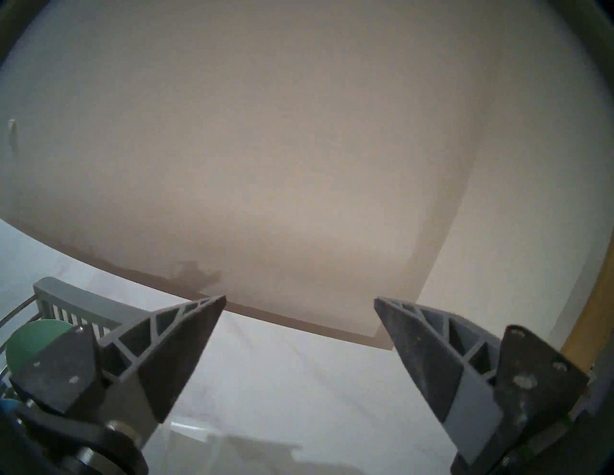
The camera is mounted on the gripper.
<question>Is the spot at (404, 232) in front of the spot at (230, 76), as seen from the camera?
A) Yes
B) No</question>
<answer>B</answer>
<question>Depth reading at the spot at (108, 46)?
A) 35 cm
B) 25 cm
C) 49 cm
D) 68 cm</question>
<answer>D</answer>
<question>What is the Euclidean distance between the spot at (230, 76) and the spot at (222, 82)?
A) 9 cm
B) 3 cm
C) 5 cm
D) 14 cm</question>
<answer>B</answer>
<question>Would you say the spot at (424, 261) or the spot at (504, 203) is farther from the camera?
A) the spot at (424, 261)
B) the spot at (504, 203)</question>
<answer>A</answer>
